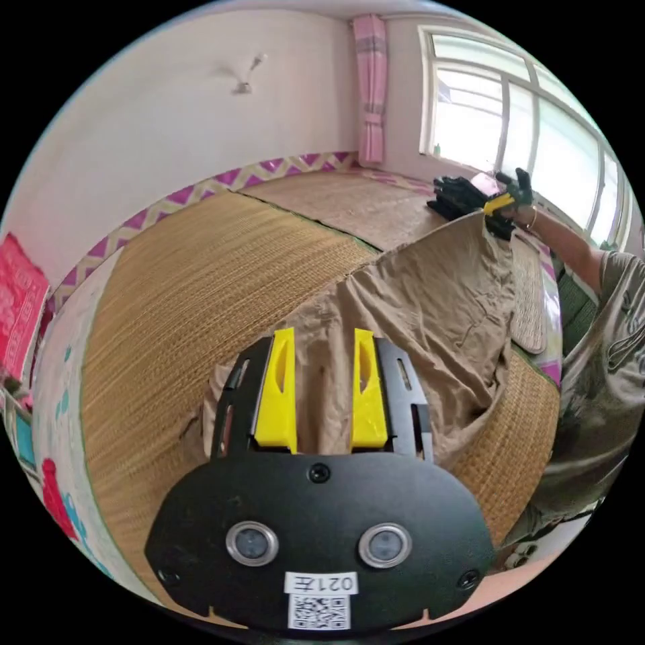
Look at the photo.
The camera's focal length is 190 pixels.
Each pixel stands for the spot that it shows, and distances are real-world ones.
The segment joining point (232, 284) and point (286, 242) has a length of 30.7 cm.
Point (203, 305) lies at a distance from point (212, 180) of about 209.3 cm.
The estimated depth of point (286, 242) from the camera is 74.3 cm.
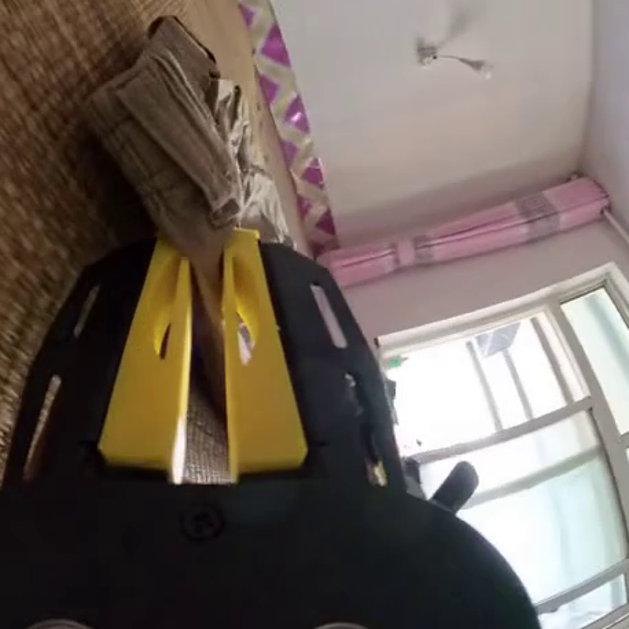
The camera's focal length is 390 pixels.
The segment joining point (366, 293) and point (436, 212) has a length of 112.0 cm.
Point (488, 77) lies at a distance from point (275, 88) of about 181.3 cm.
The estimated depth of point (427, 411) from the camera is 328.6 cm.
